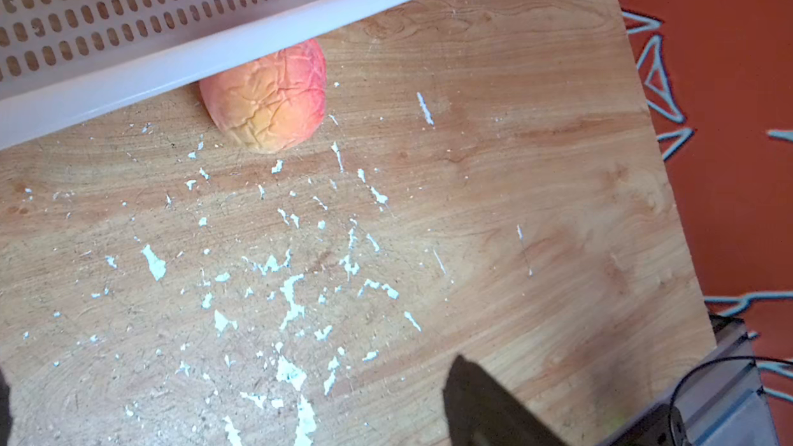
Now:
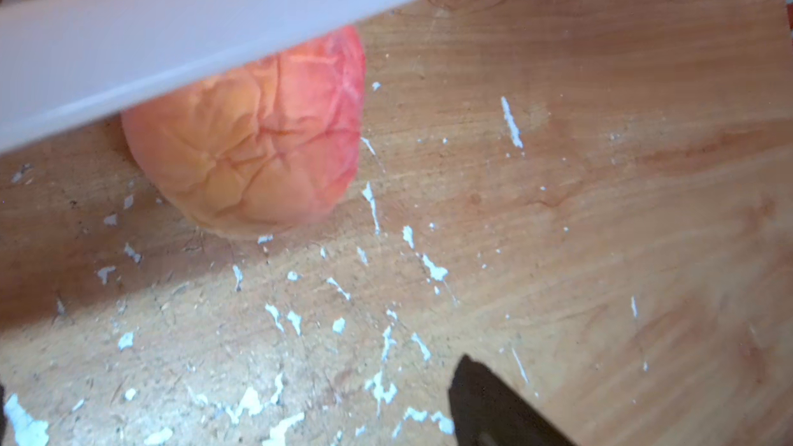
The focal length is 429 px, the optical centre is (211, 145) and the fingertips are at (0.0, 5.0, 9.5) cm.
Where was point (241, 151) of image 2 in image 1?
[270, 99]
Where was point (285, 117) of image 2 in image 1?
[289, 82]
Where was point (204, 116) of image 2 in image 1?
[252, 84]
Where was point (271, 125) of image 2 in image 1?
[283, 86]
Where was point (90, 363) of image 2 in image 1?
[184, 232]
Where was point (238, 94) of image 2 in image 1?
[268, 73]
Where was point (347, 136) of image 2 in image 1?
[317, 92]
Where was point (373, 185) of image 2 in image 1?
[338, 143]
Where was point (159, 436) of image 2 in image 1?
[222, 276]
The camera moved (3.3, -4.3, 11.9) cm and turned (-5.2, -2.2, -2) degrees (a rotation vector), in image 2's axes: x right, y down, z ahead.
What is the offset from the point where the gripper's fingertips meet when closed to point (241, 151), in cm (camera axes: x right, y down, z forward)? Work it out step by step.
In image 1: (270, 99)
Lens distortion: small, but non-square pixels can throw off triangulation
Estimated depth ~ 10.2 cm
Right of the camera = (x - centre x) * depth / focal length = (241 - 211) * 10.2 / 429 = 0.7 cm
Down from the camera = (y - centre y) * depth / focal length = (151 - 145) * 10.2 / 429 = 0.1 cm
Offset = (right, down, depth) - fingertips = (0.7, 0.1, 10.2) - (0.0, 5.0, 9.5) = (0.7, -4.9, 0.7) cm
Is that point where the fingertips would close? no
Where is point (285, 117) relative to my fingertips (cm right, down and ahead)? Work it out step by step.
In image 1: (289, 82)
Lens distortion: small, but non-square pixels can throw off triangulation
Estimated depth ~ 10.0 cm
Right of the camera = (x - centre x) * depth / focal length = (285 - 211) * 10.0 / 429 = 1.7 cm
Down from the camera = (y - centre y) * depth / focal length = (117 - 145) * 10.0 / 429 = -0.7 cm
Offset = (right, down, depth) - fingertips = (1.7, -0.7, 10.0) - (0.0, 5.0, 9.5) = (1.7, -5.7, 0.5) cm
Is that point where the fingertips would close? no
